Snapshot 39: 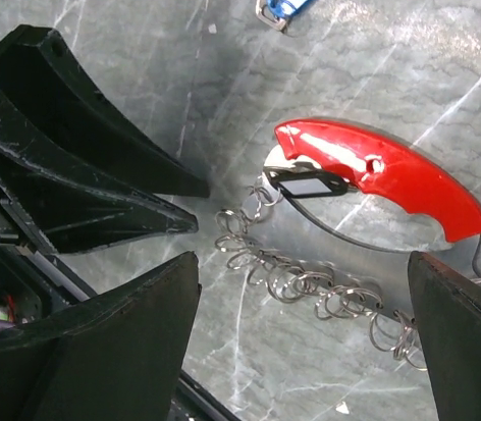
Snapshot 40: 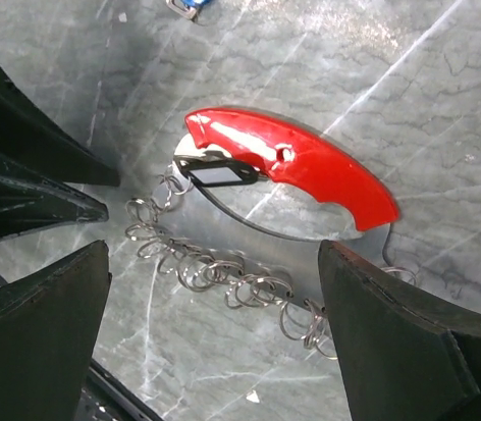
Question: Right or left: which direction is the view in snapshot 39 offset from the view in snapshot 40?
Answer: Left

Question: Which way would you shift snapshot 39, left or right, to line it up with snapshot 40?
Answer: Left

